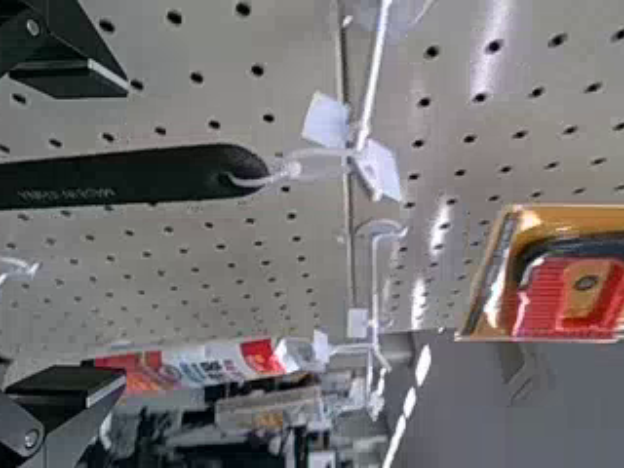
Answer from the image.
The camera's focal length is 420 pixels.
depth of pixel column 203, row 295 relative to pixel column 88, row 110, how much more
Options: 0.363 meters | 0.765 meters | 0.082 meters | 0.172 meters
0.172 meters
Tell me the distance from the camera to pixel column 412, row 133.
Options: 0.142 meters | 0.235 meters | 0.085 meters
0.235 meters
For the log: distance between pixel column 599, row 240 and pixel column 203, row 295?
Options: 1.018 meters | 0.305 meters | 0.681 meters | 0.456 meters
0.305 meters
closer one? pixel column 599, row 240 / pixel column 176, row 281
Options: pixel column 599, row 240 | pixel column 176, row 281
pixel column 599, row 240
need distance pixel column 420, row 92 to pixel column 176, row 281
Options: 0.080 meters | 0.449 meters | 0.253 meters | 0.142 meters
0.253 meters
What's the distance to pixel column 297, row 73 from the camera position?
Options: 0.404 meters | 0.101 meters | 0.808 meters | 0.202 meters
0.202 meters
So how far away from us is pixel column 420, row 92 in this picture?
Options: 0.212 meters | 0.108 meters | 0.419 meters | 0.825 meters
0.212 meters
Can you estimate how far pixel column 88, row 110 is from pixel column 297, row 73?
Options: 0.106 meters | 0.066 meters
0.106 meters
